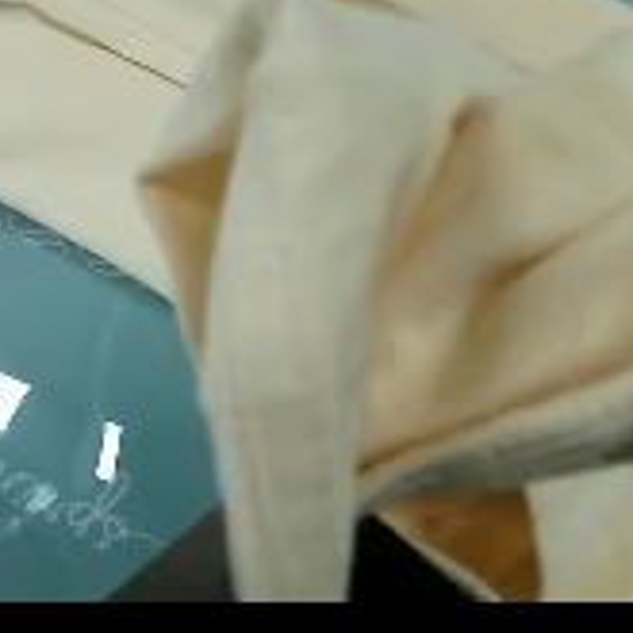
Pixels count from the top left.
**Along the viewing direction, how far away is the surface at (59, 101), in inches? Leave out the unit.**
14.3

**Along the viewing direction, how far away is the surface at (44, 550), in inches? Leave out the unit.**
16.3

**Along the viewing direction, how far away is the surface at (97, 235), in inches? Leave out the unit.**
14.6

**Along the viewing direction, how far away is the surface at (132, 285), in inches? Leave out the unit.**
14.7

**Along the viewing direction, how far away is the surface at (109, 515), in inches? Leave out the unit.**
16.0

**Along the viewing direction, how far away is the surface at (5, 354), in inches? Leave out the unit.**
15.9

